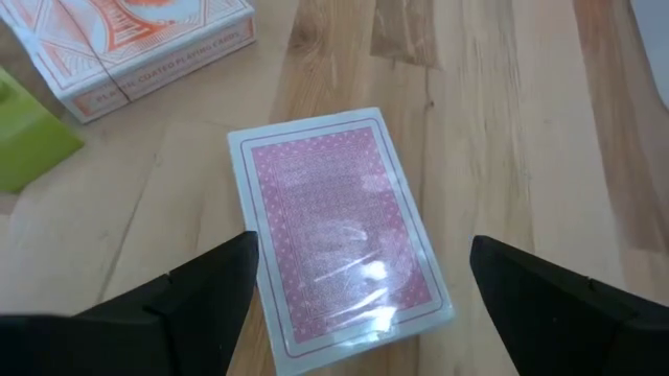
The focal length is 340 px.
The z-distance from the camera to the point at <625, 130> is 0.190 m.
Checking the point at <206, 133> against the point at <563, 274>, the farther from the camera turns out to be the point at <206, 133>.
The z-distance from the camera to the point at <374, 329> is 0.116 m.
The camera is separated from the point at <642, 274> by 0.158 m.
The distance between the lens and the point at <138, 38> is 0.143 m.
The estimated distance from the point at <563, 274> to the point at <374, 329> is 0.062 m.
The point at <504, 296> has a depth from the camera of 0.089 m.
